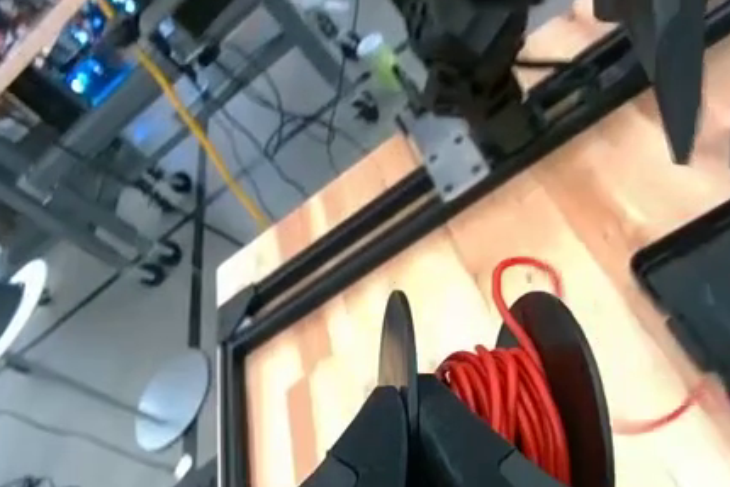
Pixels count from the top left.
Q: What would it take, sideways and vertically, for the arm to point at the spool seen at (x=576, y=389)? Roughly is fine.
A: Right 3 centimetres, up 0 centimetres
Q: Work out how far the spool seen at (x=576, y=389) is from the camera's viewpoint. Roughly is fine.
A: Approximately 11 centimetres
